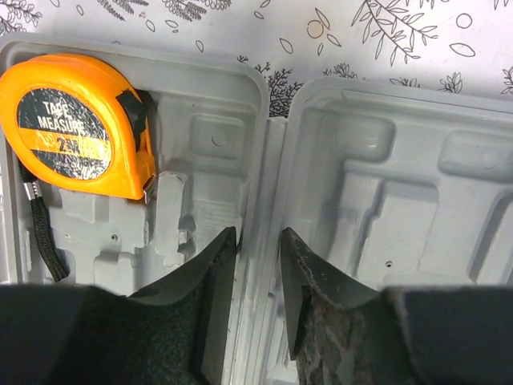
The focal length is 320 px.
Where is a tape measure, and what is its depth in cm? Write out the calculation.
Pixel: (74, 120)
Edges: (77, 54), (77, 190)
Size in pixels = 190 - 54 = 136 px
Real size ≈ 5.8 cm
Depth = focal length * real size / size in pixels = 320 * 5.8 / 136 = 13.6 cm
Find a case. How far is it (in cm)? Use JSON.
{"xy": [390, 176], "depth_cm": 14.1}
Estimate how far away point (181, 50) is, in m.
0.144
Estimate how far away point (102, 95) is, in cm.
11.9
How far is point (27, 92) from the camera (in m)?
0.121
